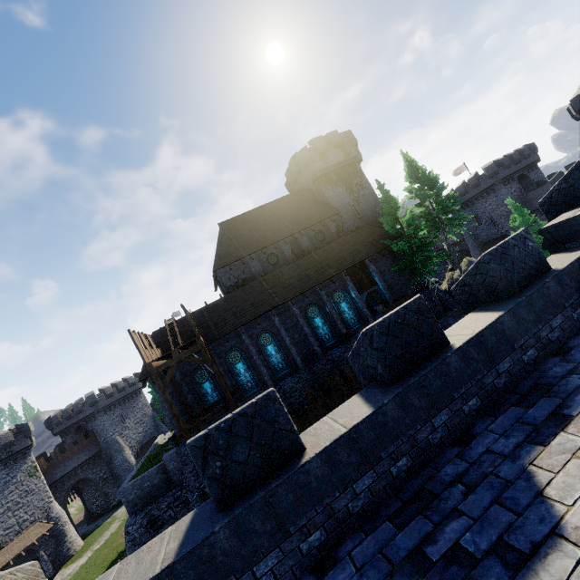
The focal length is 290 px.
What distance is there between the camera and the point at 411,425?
4.23 metres

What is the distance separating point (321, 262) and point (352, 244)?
4.16 metres

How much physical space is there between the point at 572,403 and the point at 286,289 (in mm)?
23147

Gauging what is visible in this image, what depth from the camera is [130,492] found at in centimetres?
2014

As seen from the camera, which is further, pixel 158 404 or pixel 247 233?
pixel 158 404

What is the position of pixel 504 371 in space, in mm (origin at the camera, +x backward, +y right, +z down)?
(-4785, 3537, 1338)

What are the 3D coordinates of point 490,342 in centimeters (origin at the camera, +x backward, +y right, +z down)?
(-483, 334, 87)

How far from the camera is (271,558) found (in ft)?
11.5

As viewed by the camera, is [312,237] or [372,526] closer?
[372,526]

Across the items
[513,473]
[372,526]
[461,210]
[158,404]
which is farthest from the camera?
[461,210]

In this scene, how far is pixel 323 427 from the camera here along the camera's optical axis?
4523mm

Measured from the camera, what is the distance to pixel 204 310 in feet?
84.5

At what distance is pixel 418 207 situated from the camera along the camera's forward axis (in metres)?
29.2

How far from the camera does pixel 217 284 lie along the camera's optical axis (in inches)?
1252

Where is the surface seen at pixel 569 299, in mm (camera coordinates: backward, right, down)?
(-5410, 5216, 178)

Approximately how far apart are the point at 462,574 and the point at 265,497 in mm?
2115

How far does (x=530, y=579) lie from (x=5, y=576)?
19.3 ft

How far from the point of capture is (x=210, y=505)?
4.06 metres

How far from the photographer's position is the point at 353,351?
530 cm

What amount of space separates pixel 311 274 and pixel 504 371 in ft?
75.5

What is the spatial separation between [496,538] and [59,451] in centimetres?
5680

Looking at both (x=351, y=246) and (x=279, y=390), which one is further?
(x=351, y=246)

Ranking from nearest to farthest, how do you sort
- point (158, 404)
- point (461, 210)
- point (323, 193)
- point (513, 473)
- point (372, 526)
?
point (513, 473) → point (372, 526) → point (323, 193) → point (158, 404) → point (461, 210)
